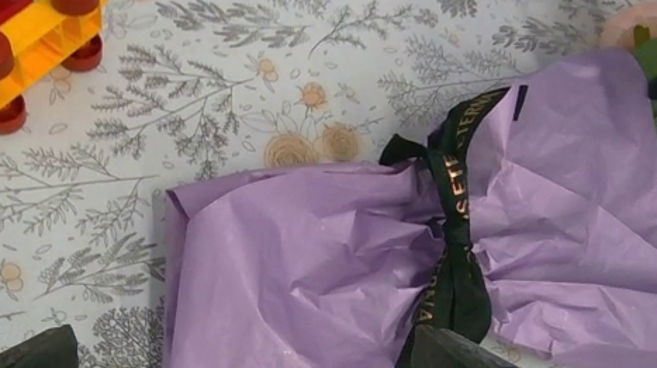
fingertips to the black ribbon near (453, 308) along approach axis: 4.8 inches
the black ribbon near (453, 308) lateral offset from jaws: 4.6 inches to the right
